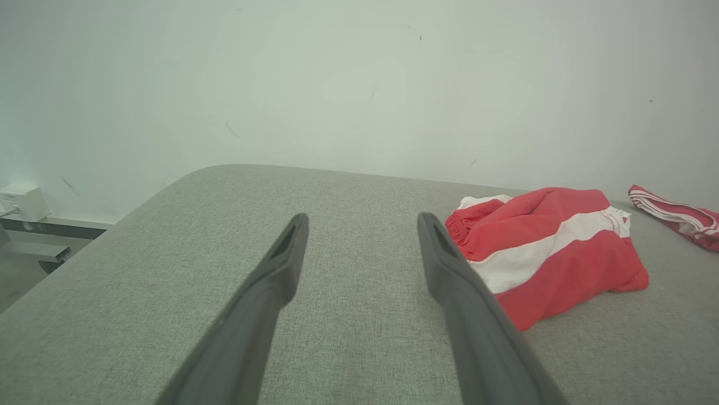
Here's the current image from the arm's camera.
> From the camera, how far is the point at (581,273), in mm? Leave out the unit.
254
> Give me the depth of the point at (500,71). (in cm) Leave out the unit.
57.6
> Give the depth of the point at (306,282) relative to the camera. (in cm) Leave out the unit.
26.1
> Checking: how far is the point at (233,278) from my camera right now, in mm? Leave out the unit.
259
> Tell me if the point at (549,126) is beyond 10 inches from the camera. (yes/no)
Yes
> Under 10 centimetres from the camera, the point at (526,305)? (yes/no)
No
